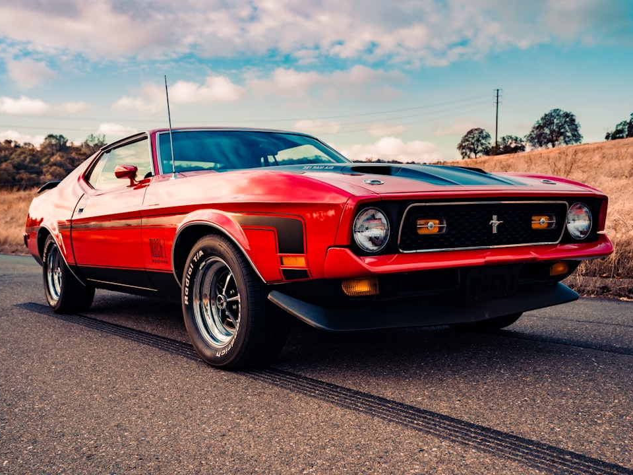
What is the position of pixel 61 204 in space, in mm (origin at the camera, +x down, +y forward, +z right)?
(-280, 5003, -2140)

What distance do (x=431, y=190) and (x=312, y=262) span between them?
633mm

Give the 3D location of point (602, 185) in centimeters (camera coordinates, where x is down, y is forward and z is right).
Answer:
(-101, 1134, 553)

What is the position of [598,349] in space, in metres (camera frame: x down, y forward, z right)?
(0.64, 3.34, 1.60)

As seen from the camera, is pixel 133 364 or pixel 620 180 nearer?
pixel 133 364

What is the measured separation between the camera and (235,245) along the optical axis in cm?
301

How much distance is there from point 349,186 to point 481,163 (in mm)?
22247

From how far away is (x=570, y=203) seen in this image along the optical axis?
3151mm

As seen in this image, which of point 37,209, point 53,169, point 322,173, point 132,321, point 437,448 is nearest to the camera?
point 437,448

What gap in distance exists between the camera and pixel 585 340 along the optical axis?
3.57 metres

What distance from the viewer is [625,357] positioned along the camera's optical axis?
3.17m

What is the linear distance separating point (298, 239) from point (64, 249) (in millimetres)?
2905

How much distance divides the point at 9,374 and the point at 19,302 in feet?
8.84

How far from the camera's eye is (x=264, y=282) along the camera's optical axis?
2893 mm

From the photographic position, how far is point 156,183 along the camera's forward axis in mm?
3704

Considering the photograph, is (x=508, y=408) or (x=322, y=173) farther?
(x=322, y=173)

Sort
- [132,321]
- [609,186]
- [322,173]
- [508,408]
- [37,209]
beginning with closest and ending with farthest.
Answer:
[508,408] → [322,173] → [132,321] → [37,209] → [609,186]

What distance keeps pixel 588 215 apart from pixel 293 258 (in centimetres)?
170

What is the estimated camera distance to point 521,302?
3.06 m

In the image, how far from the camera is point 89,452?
2130 mm

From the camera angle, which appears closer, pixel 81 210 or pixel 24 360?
pixel 24 360

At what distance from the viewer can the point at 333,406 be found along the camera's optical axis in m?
2.50

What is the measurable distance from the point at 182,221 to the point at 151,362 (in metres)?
0.81
